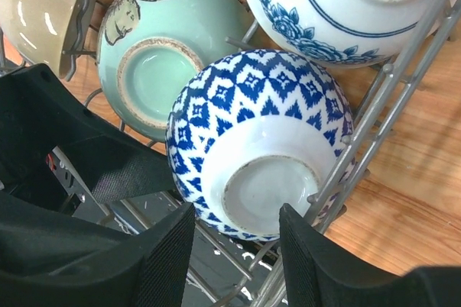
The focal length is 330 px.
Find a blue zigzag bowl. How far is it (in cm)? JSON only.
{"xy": [260, 124], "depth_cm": 15.1}
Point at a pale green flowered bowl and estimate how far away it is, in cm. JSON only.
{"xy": [170, 22], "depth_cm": 18.3}
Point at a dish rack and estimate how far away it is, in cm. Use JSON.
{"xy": [394, 76], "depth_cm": 11.4}
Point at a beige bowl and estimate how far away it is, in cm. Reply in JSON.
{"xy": [37, 9], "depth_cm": 27.1}
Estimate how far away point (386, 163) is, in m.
0.21
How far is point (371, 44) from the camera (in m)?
0.15
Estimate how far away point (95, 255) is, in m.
0.09
